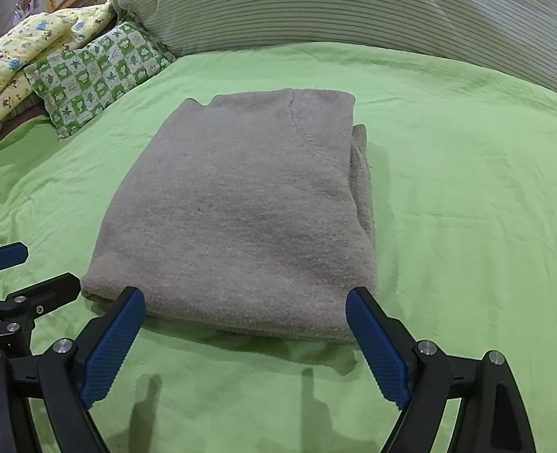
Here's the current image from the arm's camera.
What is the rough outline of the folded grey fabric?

A four-sided shape, narrower at the far end

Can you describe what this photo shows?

A folded piece of grey fabric lies on a light green sheet, with a robot gripper's black and blue fingers reaching in from the bottom. At the upper left there is a green and white patterned fabric item next to a yellow floral cloth. A grey ridged surface runs along the top edge.

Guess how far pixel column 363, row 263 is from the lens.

Roughly 158 millimetres

